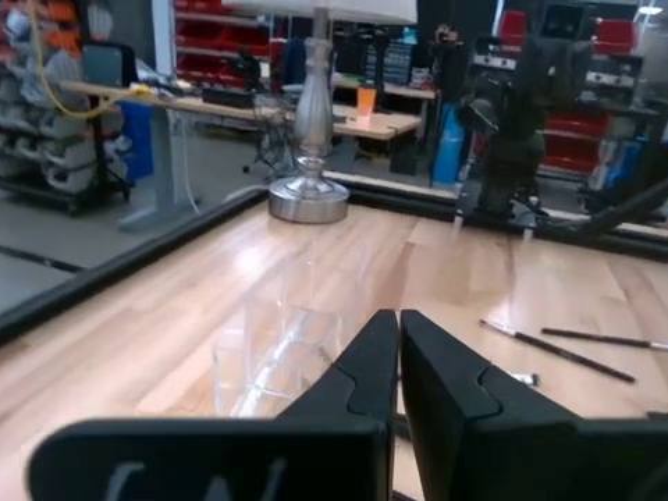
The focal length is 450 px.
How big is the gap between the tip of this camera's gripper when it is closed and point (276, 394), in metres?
0.242

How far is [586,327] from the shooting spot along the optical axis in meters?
0.444

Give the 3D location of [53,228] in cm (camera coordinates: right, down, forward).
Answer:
(-160.2, -12.3, 265.6)

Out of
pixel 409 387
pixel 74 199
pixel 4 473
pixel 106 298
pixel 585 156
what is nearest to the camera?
pixel 409 387

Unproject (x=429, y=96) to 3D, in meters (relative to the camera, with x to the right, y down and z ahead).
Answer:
(0.760, -1.219, 3.542)

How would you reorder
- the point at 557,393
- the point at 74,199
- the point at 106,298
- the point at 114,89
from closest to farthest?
the point at 557,393 → the point at 106,298 → the point at 114,89 → the point at 74,199

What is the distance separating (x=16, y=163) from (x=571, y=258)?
10.955 feet

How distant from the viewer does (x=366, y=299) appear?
46.7 cm

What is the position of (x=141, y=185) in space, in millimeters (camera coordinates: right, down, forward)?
(-1418, -478, 3406)

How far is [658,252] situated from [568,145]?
11.717 ft

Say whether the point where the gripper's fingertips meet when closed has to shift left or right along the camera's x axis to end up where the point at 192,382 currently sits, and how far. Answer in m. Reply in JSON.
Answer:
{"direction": "left", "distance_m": 0.120}

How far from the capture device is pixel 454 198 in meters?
0.763

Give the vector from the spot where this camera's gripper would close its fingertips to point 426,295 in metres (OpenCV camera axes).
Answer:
(0.084, 0.029, 0.373)

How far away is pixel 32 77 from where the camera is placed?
2516mm

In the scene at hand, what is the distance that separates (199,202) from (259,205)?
247.2 cm

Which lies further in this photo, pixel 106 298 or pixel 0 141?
pixel 0 141

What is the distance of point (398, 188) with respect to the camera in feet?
2.597

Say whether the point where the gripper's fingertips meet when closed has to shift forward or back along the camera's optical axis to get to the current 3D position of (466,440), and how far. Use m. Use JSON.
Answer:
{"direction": "back", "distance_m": 0.050}

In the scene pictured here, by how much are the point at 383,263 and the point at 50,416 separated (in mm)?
362

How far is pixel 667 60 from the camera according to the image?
125.32 inches

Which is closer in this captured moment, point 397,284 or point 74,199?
point 397,284

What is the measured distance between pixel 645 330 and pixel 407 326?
474 mm

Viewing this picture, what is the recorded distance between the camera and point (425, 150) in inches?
145.23

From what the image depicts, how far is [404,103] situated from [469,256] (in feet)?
10.837

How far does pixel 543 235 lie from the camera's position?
0.668 m

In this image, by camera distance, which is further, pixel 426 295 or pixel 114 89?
pixel 114 89

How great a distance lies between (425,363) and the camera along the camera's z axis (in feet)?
0.254
